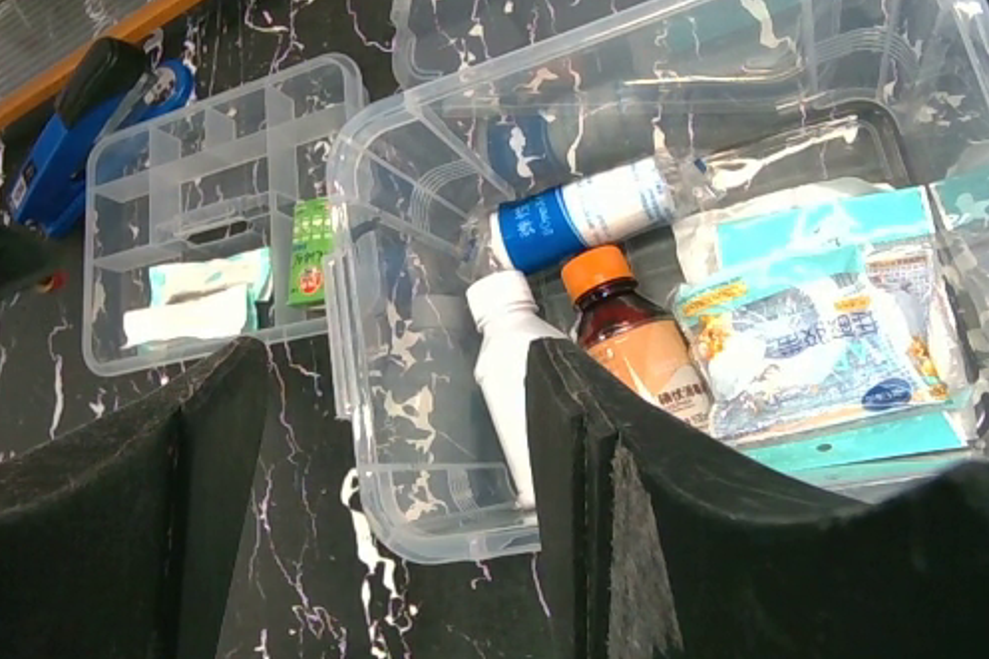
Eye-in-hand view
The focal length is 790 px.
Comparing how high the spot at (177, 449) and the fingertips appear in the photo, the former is lower.
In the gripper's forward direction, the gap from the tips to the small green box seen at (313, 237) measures 7.7 inches.
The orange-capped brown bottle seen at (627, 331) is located 7.3 inches from the end effector's fingertips.
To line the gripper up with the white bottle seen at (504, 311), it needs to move 1.6 inches to the right.
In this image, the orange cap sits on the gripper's right.
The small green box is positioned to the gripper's left.
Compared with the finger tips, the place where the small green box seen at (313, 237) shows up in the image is higher.
